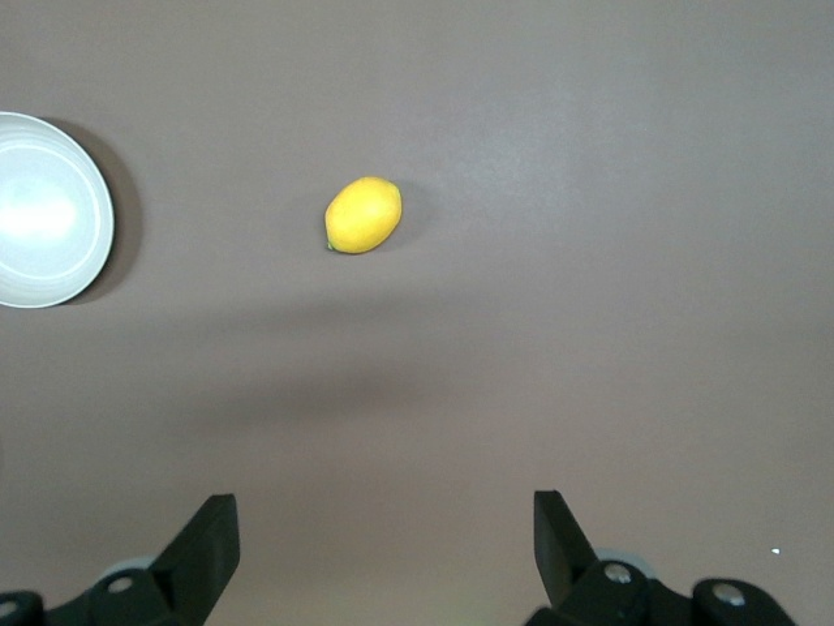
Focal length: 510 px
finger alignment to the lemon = Left 3.6 centimeters and up 12.0 centimeters.
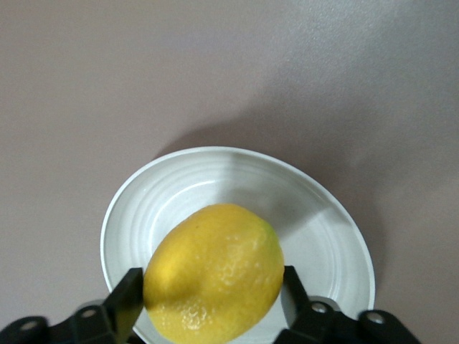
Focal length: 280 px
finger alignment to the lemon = Right 0.3 centimeters and up 2.3 centimeters.
